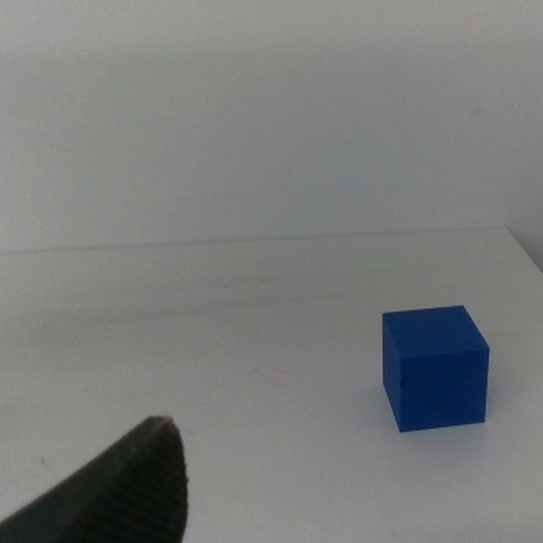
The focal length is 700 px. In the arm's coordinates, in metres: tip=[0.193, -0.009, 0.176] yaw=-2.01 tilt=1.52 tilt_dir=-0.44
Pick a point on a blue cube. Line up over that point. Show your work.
Blue cube: pixel (435, 349)
Spot straight below the gripper: below the picture
Offset right in the picture ~ 0.032 m
Offset up in the picture ~ 0.239 m
Picture right, in the arm's axes = (cos(yaw), sin(yaw)) = (cos(-2.01), sin(-2.01)) = (-0.425, -0.905)
Picture up, in the arm's axes = (-sin(yaw), cos(yaw)) = (0.905, -0.425)
Move = offset right * picture right + offset up * picture up = 0.032 * (-0.425, -0.905) + 0.239 * (0.905, -0.425) = (0.203, -0.131) m
Goal = tip + move = (0.193, -0.009) + (0.203, -0.131) = (0.396, -0.140) m
Distance to move = sqrt(0.203**2 + (-0.131)**2) = 0.242 m
Lined up to begin with (within 0.02 m)? 0.242 >= 0.02, so no
